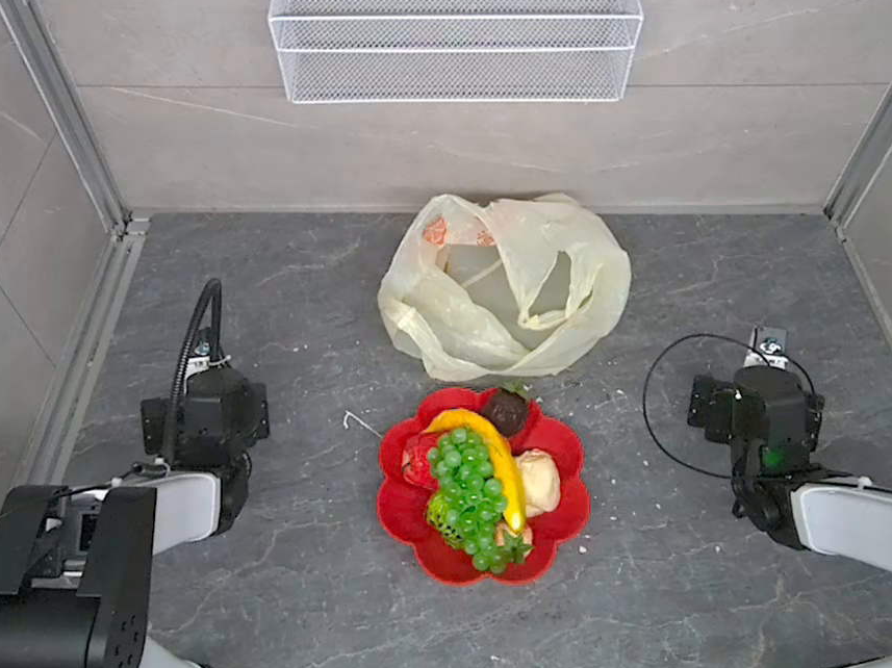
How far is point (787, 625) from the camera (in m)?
0.837
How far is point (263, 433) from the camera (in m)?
0.915
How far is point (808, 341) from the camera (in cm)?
107.9
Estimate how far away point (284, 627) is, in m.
0.832
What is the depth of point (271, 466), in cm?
96.4
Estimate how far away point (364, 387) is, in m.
1.025
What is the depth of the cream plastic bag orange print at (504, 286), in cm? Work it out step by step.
True span ~ 33.4 cm
Edges: (378, 283), (631, 288)
Span in pixels = sqrt((631 - 378)**2 + (288 - 283)**2) = 253 px
Focal length ~ 760 px
Depth = focal length * true span / span in pixels = 760 * 33.4 / 253 = 100.3 cm
